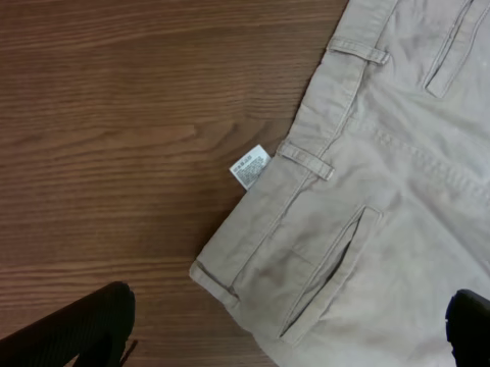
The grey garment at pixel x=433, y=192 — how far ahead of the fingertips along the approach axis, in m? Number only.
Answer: 0.204
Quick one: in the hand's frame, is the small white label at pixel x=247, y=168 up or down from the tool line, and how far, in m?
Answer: 0.051 down
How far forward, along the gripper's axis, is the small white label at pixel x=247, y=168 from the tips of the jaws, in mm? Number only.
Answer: 214
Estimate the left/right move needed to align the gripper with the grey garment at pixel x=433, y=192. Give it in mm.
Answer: 132 to the right
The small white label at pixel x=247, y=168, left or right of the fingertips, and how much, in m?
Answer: 0.042 to the left
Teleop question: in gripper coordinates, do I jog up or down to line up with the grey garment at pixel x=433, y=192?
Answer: down
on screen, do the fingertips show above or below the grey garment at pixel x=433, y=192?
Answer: below
